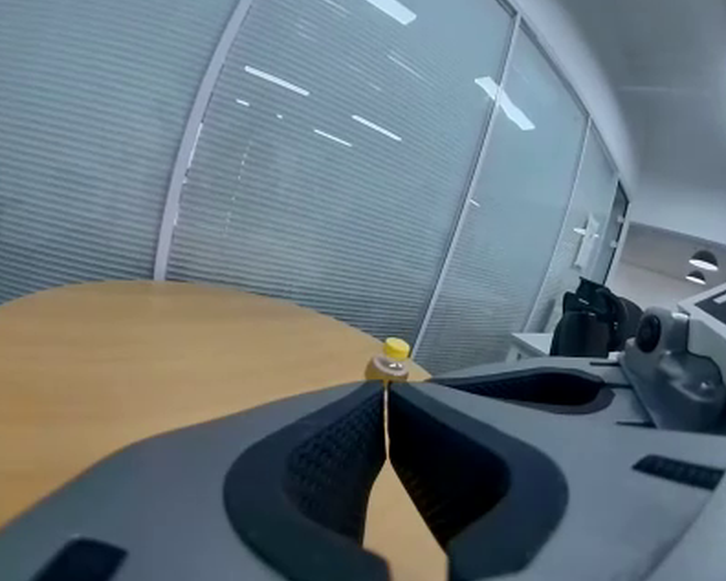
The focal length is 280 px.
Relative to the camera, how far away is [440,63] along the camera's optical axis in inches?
33.40

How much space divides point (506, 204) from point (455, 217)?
39.1 centimetres

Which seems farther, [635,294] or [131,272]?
[635,294]

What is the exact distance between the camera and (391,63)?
2.550 ft

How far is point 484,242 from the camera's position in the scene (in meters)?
1.330

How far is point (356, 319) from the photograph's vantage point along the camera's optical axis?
114.4 centimetres

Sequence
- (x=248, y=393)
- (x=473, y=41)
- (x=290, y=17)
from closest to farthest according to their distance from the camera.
(x=248, y=393), (x=290, y=17), (x=473, y=41)

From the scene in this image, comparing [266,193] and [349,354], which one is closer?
[349,354]

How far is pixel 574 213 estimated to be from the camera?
1742mm

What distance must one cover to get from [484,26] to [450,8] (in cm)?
22.5

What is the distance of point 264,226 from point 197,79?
1.567 feet

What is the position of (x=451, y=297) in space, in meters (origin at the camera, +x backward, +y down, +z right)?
(-1.364, 0.043, 0.449)

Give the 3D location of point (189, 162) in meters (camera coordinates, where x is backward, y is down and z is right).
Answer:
(-0.665, -0.346, -0.496)

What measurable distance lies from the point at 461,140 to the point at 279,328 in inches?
40.54

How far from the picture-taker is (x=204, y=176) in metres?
0.701

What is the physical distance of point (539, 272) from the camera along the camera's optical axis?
1736mm

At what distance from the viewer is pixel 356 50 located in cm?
71.3

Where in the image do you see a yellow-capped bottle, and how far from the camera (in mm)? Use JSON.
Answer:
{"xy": [391, 363], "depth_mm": 431}
